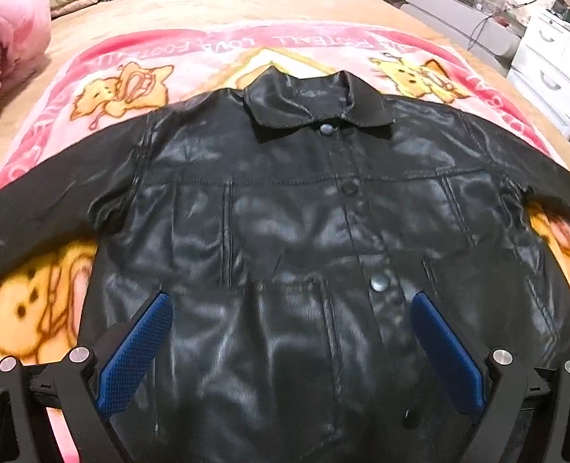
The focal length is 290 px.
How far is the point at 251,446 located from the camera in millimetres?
148

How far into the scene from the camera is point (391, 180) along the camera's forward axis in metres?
0.304

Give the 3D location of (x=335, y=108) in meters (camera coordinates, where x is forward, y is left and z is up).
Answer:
(0.363, -0.067, 0.163)

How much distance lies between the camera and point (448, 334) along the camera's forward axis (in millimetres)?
81

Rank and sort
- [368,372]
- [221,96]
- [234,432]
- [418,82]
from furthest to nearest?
1. [418,82]
2. [221,96]
3. [368,372]
4. [234,432]

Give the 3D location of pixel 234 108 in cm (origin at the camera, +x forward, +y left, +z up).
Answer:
(34.6, 6.4, 15.6)

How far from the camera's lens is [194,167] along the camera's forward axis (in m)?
0.288

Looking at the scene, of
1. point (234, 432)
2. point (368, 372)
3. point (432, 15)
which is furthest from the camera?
point (432, 15)

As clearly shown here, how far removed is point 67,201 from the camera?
9.30 inches

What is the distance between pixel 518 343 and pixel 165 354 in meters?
0.288

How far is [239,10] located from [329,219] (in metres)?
0.874

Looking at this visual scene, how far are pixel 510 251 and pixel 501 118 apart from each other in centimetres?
35.6

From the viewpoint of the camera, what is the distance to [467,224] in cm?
27.0

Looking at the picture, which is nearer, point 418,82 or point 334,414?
point 334,414

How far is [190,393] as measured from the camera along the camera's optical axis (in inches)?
6.42

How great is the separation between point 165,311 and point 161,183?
195 mm

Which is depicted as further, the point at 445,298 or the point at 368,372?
the point at 445,298

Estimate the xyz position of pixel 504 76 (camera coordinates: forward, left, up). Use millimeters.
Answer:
(1104, -1213, 833)

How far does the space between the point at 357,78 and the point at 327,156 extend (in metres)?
0.179

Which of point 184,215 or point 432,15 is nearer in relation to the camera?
point 184,215

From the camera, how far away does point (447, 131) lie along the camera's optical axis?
34.7 centimetres

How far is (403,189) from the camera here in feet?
0.974

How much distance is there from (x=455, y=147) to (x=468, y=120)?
8.3cm
